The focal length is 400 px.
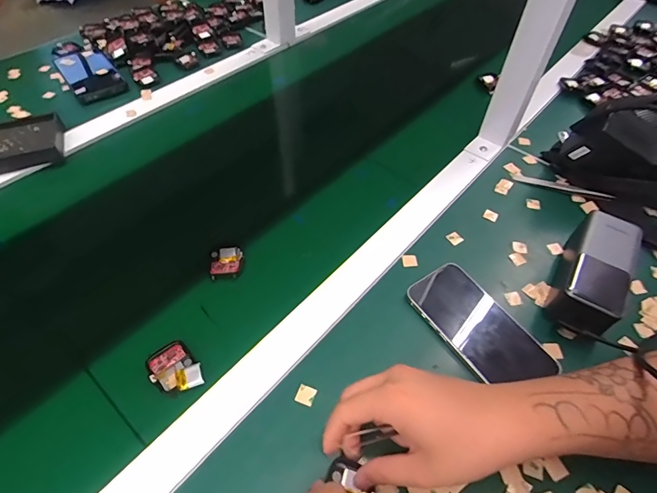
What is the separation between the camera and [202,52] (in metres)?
0.733

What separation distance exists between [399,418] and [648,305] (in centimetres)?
33.1

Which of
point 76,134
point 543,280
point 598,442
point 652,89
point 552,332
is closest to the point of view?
point 598,442

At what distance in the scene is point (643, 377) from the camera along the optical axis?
29.5 centimetres

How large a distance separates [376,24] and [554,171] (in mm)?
689

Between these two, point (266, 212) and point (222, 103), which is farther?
point (266, 212)

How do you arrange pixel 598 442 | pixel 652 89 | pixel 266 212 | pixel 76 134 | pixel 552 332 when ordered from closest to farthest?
pixel 598 442 < pixel 552 332 < pixel 76 134 < pixel 652 89 < pixel 266 212

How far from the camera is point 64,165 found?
55.5 cm

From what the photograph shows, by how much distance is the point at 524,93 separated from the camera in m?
0.542

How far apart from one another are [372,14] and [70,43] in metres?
0.677

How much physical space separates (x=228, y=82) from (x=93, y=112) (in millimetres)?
237

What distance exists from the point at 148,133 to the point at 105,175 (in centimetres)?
9.3

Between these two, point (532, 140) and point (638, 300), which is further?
point (532, 140)

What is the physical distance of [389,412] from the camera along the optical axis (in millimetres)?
281

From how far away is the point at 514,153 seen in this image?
586mm

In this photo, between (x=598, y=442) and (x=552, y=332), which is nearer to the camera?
(x=598, y=442)

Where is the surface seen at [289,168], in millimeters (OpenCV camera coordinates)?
(-100, -199, 1033)

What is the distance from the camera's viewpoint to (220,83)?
72.2cm

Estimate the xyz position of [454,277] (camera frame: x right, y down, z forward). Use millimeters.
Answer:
(134, 33, 428)

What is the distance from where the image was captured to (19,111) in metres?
0.620

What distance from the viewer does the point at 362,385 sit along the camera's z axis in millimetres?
310

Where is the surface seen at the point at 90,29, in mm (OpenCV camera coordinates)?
(-454, -413, 769)

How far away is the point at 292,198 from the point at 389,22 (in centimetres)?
51.8
